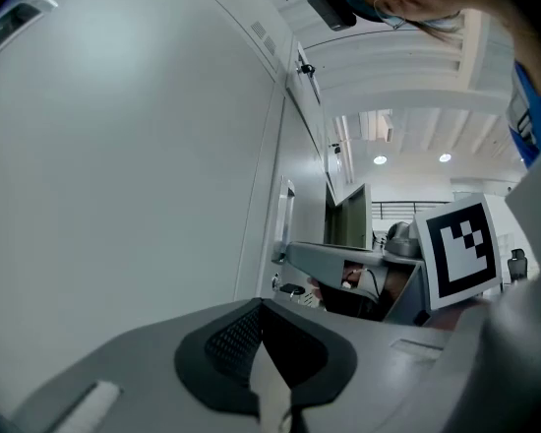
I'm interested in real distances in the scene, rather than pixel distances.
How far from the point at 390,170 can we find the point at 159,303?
7741 millimetres

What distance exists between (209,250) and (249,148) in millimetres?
100

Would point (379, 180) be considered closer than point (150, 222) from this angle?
No

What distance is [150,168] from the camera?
6.4 cm

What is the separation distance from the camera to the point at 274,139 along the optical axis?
0.179 m

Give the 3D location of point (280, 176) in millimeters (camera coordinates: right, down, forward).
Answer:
(13, -51, 186)

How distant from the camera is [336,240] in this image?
0.622 meters

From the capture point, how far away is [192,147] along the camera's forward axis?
0.085 meters

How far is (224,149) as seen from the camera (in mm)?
110

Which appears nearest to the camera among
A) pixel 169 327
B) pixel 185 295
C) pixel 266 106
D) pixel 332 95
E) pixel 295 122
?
pixel 169 327

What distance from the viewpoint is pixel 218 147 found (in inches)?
4.11

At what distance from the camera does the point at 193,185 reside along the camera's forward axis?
8.7 centimetres

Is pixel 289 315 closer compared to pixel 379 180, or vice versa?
pixel 289 315

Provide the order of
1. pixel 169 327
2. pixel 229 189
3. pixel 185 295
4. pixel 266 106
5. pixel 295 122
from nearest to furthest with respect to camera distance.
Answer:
pixel 169 327
pixel 185 295
pixel 229 189
pixel 266 106
pixel 295 122

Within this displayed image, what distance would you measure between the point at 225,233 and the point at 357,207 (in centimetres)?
50.1

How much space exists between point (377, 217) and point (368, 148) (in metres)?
3.006

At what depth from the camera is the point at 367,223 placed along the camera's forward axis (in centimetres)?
39.7

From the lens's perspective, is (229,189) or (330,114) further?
(330,114)

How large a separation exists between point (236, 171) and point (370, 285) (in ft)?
0.478

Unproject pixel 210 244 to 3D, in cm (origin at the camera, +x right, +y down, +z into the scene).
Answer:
(-4.2, 1.9, 9.6)

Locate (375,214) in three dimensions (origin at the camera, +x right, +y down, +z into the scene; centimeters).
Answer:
(474.7, -16.8, 601.7)

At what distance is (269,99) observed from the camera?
6.71 inches

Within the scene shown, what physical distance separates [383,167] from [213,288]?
7697mm
